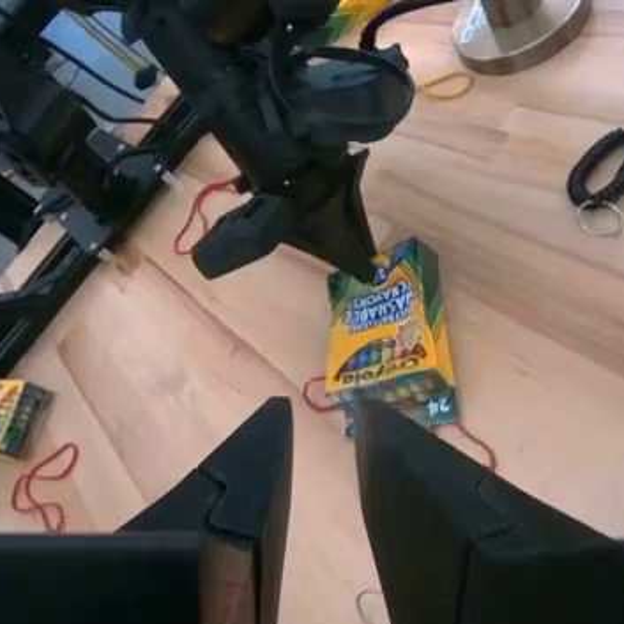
gripper lateral delta to the yellow-and-green crayon box at <391, 368>: Right by 5.3 cm.
forward gap from the fingertips along the approach axis to the yellow-and-green crayon box at <391, 368>: 19.6 cm.
